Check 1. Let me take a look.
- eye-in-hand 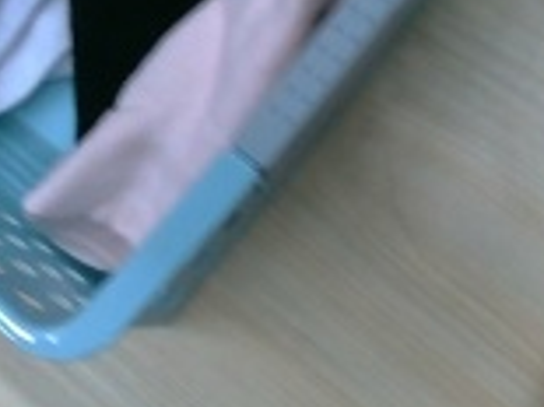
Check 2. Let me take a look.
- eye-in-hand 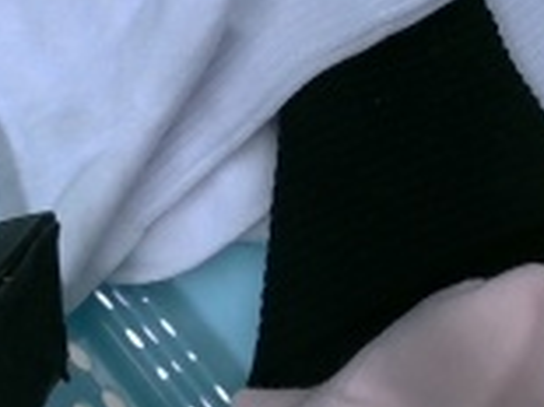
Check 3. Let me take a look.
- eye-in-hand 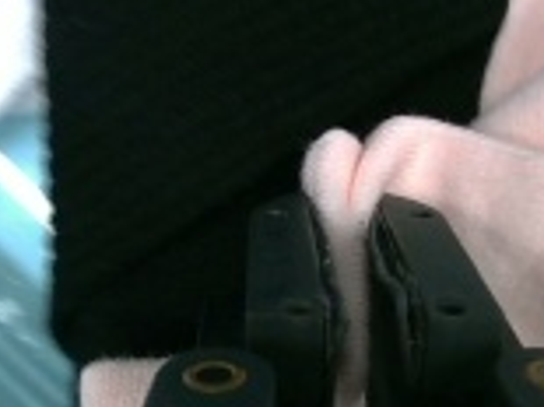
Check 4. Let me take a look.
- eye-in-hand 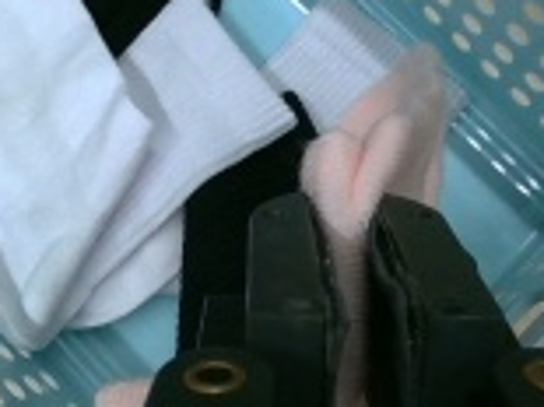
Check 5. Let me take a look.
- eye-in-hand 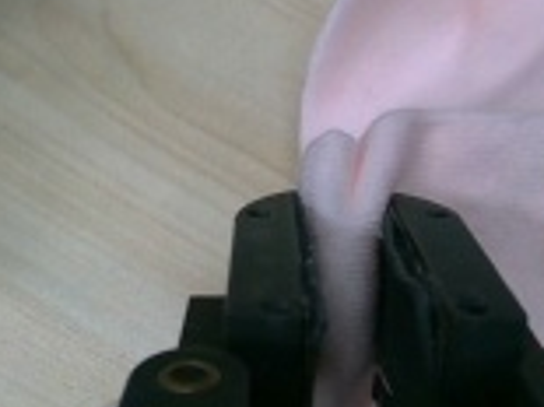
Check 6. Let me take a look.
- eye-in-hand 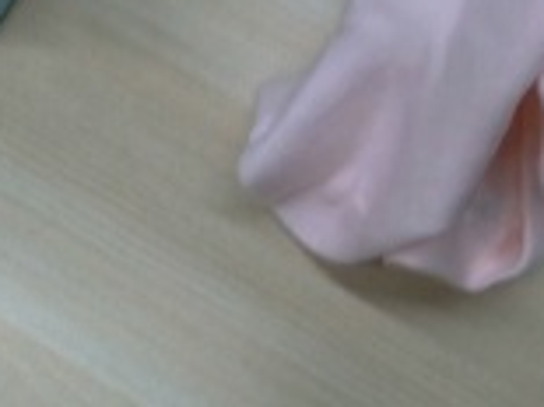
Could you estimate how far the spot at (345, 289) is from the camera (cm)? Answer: 19.3 centimetres
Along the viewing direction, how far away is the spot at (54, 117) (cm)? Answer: 20.4 centimetres
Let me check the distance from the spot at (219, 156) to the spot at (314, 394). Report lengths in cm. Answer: 6.5 centimetres
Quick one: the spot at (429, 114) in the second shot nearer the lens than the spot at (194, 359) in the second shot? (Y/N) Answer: Y
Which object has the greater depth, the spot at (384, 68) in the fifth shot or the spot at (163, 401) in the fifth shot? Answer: The spot at (384, 68) in the fifth shot
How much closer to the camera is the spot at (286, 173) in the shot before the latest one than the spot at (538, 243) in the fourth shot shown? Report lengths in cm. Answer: 13.1 centimetres
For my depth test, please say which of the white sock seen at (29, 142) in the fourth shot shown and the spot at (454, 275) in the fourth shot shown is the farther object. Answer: The white sock seen at (29, 142) in the fourth shot shown
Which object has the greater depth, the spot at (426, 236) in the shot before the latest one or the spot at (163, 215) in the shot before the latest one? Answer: The spot at (163, 215) in the shot before the latest one
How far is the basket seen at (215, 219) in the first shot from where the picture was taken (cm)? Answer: 17.1 centimetres
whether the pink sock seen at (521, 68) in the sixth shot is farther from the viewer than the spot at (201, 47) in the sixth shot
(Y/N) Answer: N
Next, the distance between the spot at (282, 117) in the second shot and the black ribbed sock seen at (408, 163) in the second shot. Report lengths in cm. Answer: 3.2 centimetres
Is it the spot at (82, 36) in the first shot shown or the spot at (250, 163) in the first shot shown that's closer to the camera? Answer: The spot at (250, 163) in the first shot shown
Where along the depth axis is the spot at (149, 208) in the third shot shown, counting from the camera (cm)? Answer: 11.6 centimetres
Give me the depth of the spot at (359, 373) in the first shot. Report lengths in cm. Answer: 24.0 centimetres
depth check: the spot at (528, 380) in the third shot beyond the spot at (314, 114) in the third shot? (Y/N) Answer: N
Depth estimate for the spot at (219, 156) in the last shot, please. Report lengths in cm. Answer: 19.9 centimetres
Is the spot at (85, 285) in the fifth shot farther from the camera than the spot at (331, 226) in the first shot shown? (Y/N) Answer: N
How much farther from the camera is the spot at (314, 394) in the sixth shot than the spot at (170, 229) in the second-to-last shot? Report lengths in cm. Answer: 3.2 centimetres
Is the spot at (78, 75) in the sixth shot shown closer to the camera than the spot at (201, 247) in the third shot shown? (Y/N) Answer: N
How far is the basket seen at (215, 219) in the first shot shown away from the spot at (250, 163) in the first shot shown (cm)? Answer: 1.5 centimetres
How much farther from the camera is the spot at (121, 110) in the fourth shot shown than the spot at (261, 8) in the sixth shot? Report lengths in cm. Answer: 6.6 centimetres
